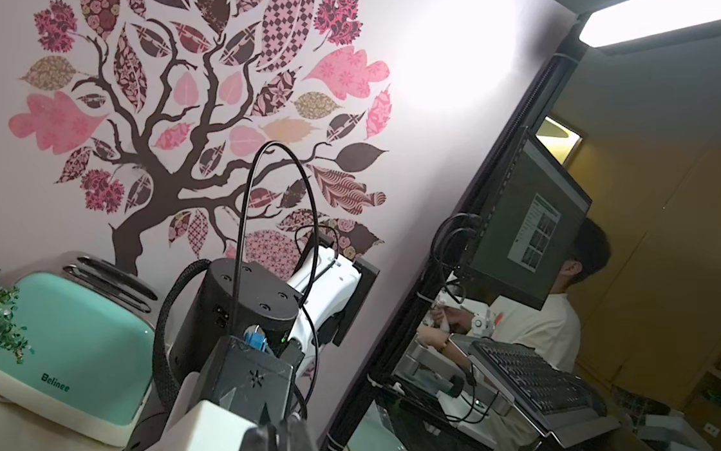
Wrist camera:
> What distance is point (329, 415) from the camera at?
939 mm
> What distance is point (64, 202) from the camera at?
732 mm
> What distance is point (420, 168) from the camera at?
866 mm
> What distance is point (545, 190) from the camera at?
835 mm
> What distance is point (130, 214) from the camera at?
763 mm
